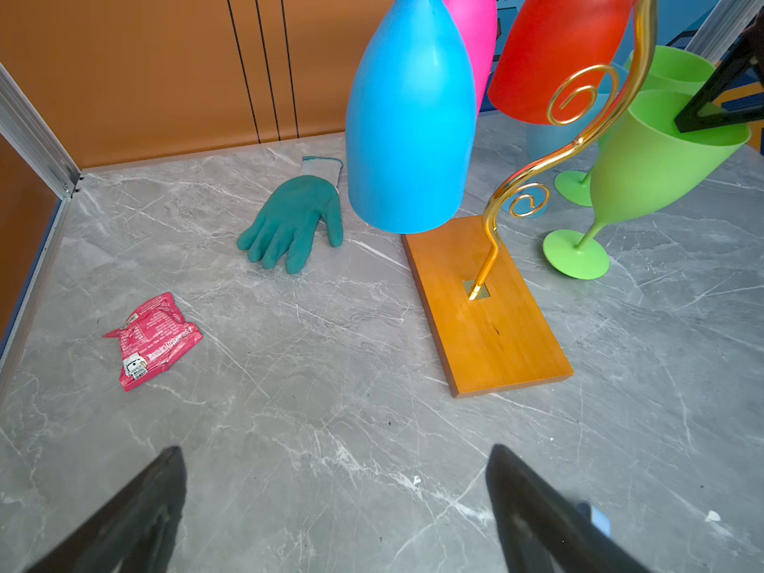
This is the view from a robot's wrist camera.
| the pink packet near <159, 337> camera distance | 35.6 centimeters. |
| sideways alignment to the teal glove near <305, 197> | 4.0 centimeters left. |
| the pink packet near <159, 337> left-right offset from the gripper axis | 19.3 centimeters left. |
| estimated depth of the teal glove | 46.1 centimeters. |
